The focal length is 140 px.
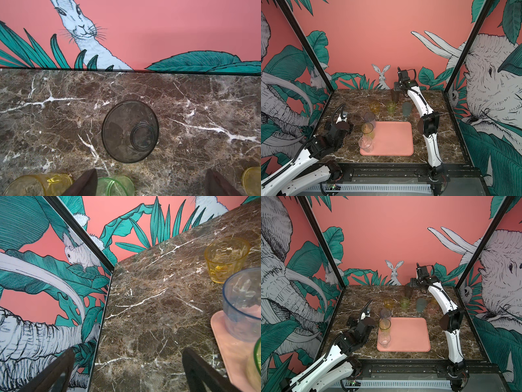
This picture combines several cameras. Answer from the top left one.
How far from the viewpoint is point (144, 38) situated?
28.9 cm

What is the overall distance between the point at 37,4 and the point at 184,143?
1.240 ft

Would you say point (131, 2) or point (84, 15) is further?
point (84, 15)

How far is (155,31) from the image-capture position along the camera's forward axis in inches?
10.54

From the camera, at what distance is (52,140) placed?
374 mm

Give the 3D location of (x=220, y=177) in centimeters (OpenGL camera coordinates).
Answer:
(5.2, -4.3, -7.1)

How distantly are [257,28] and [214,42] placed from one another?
72 mm

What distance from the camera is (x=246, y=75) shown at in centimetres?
30.6

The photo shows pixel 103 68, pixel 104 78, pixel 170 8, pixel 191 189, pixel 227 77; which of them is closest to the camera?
pixel 170 8

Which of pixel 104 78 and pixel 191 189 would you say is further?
pixel 104 78

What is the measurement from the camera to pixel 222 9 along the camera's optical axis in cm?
20.3

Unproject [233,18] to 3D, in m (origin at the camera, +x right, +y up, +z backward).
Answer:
(0.174, 0.127, -0.210)

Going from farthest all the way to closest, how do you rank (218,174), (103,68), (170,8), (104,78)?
(103,68) > (104,78) > (170,8) > (218,174)

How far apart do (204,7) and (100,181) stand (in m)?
0.37

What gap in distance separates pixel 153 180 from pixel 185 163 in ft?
0.25

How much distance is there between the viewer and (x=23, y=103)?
0.43 m

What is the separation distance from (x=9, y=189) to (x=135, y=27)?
0.35m

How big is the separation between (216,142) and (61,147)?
36.8 cm

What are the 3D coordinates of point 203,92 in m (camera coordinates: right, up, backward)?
(0.184, 0.012, -0.319)

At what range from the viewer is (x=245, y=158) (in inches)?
10.10

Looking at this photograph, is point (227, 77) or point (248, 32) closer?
point (248, 32)

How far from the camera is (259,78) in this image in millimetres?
296

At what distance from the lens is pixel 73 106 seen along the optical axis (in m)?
0.39
